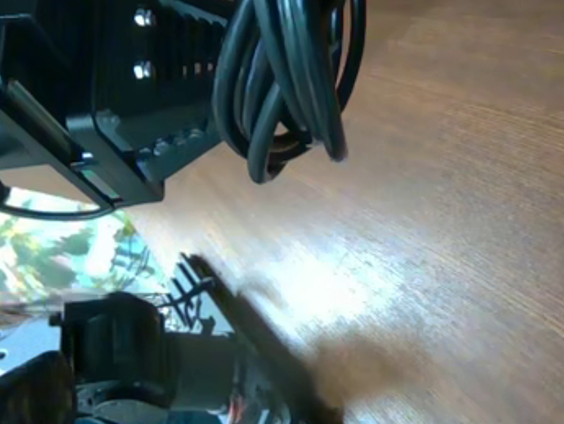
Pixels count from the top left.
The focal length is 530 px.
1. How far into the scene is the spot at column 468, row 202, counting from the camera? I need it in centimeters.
33.8 centimeters from the camera.
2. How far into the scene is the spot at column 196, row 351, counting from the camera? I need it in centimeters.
44.6 centimeters from the camera.
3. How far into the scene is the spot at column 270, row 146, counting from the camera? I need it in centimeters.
14.8 centimeters from the camera.
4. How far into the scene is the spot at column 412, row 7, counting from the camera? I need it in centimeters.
42.4 centimeters from the camera.
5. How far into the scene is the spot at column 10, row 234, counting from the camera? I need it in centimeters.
250.7 centimeters from the camera.
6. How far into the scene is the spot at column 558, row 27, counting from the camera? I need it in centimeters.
30.8 centimeters from the camera.
